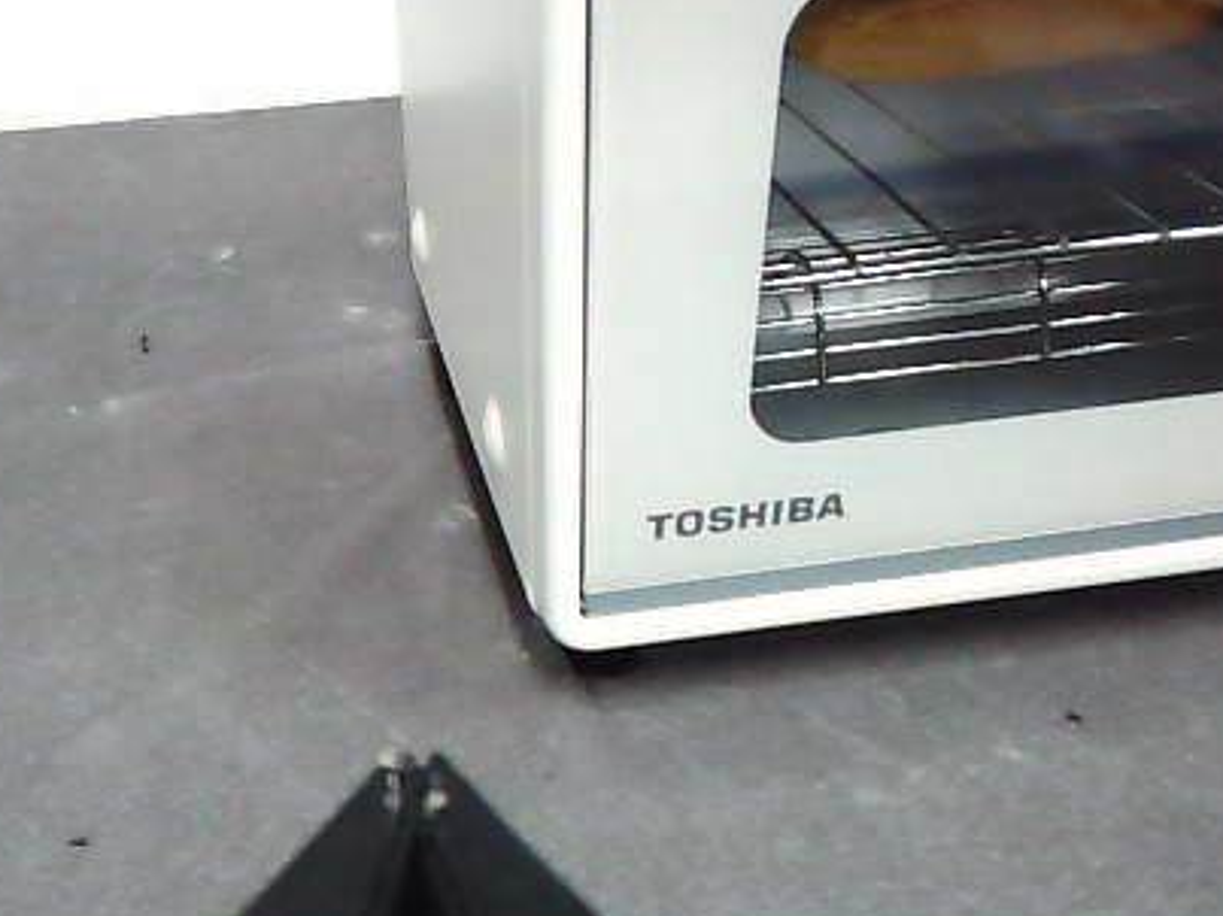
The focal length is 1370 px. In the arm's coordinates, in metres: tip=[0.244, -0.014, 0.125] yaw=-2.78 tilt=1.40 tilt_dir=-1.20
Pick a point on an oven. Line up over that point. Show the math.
Oven: at (696, 401)
Where the gripper would land: below the image
Error right in the image ≈ 0.048 m
Error up in the image ≈ 0.134 m
Image right, in the arm's axes = (cos(yaw), sin(yaw)) = (cos(-2.78), sin(-2.78)) = (-0.935, -0.354)
Image up, in the arm's axes = (-sin(yaw), cos(yaw)) = (0.354, -0.935)
Move = error right * image right + error up * image up = 0.048 * (-0.935, -0.354) + 0.134 * (0.354, -0.935) = (0.003, -0.142) m
Target = tip + move = (0.244, -0.014) + (0.003, -0.142) = (0.247, -0.156) m
Length of the move = sqrt(0.003^2 + (-0.142)^2) = 0.142 m
Lined up already (within 0.02 m)? 0.142 >= 0.02, so no
